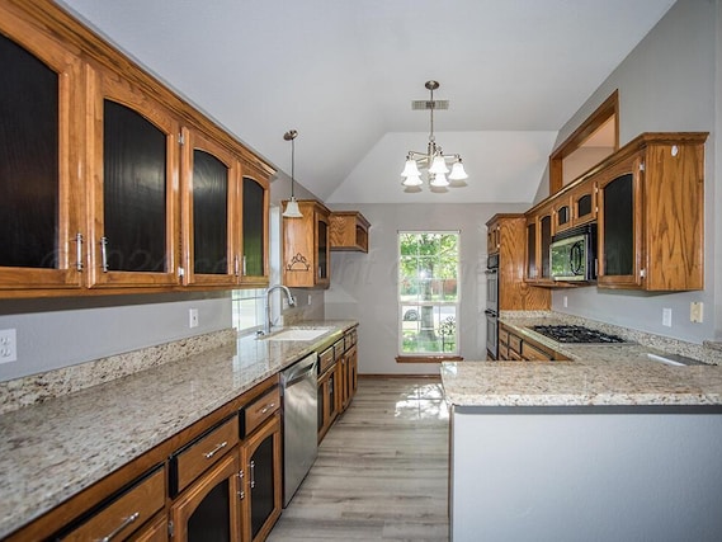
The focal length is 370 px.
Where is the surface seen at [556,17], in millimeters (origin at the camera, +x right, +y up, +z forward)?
(1266, 1643, 2366)

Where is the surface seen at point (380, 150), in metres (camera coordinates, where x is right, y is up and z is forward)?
(0.24, 1.53, 4.66)

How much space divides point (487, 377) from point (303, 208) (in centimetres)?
285

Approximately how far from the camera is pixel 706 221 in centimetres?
195

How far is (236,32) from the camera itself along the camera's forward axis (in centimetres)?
202

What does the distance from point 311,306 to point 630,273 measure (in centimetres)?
343

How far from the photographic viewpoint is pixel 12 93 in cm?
99

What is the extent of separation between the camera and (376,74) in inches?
120

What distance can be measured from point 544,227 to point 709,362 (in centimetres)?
199

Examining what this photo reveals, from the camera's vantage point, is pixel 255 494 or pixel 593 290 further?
pixel 593 290

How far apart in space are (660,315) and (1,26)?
10.8 ft

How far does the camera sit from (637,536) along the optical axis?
50.1 inches

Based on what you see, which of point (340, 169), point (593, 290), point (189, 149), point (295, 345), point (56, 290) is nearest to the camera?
point (56, 290)

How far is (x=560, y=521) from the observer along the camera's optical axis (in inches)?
50.3

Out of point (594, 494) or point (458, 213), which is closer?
point (594, 494)

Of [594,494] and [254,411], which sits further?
[254,411]

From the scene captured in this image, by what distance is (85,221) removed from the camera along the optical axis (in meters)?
1.19

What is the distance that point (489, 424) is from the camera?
130cm

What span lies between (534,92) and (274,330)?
325 cm

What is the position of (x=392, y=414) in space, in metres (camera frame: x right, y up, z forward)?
(0.33, -1.50, 3.85)

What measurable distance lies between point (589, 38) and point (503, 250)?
229 cm

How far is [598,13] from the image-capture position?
7.63ft

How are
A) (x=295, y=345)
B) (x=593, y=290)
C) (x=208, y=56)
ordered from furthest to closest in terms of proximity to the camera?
(x=593, y=290)
(x=295, y=345)
(x=208, y=56)
